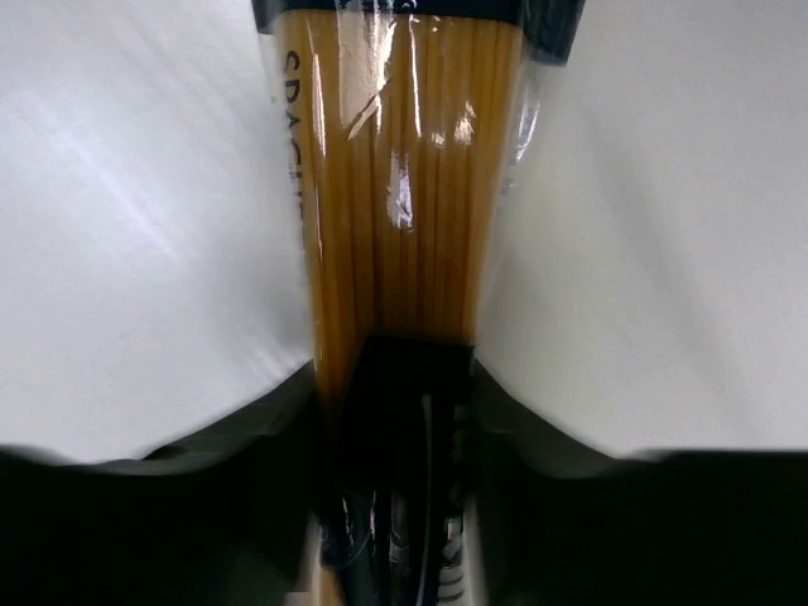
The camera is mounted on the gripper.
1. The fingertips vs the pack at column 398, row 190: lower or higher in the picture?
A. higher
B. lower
B.
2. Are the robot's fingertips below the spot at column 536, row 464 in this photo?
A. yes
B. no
B.
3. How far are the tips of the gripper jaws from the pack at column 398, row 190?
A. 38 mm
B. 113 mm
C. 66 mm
C.
